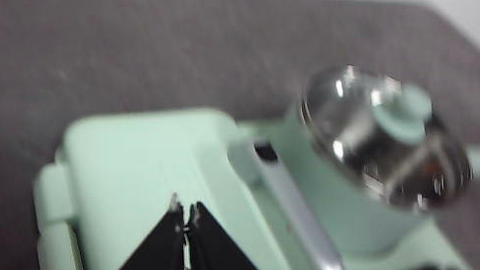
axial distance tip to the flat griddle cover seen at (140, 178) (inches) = 7.7
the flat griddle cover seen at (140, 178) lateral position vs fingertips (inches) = left by 1.5
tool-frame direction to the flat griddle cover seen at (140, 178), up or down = down
